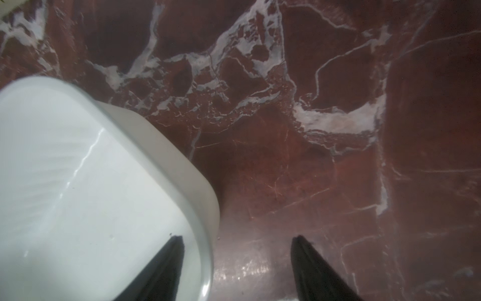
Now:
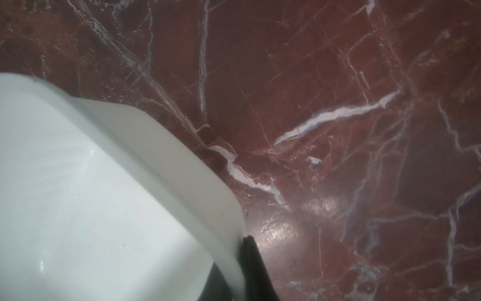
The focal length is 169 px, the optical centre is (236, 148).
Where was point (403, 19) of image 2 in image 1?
[419, 236]
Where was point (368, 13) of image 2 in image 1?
[377, 214]
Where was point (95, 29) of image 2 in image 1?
hidden
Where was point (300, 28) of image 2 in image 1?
[293, 202]
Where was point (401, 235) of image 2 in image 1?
out of view
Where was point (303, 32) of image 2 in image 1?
[296, 208]
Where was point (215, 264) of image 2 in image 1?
moved
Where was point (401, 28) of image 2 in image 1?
[413, 245]
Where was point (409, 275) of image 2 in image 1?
out of view
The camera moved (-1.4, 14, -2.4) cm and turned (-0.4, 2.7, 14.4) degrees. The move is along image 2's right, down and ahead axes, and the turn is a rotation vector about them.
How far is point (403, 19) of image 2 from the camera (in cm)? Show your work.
Match in image 1: (419, 236)
Lens distortion: small, but non-square pixels can throw off triangulation
Depth by eye ≈ 16.0 cm
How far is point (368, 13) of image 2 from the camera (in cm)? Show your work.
Match in image 1: (377, 214)
Lens distortion: small, but non-square pixels can throw off triangulation
Depth by eye ≈ 16.1 cm
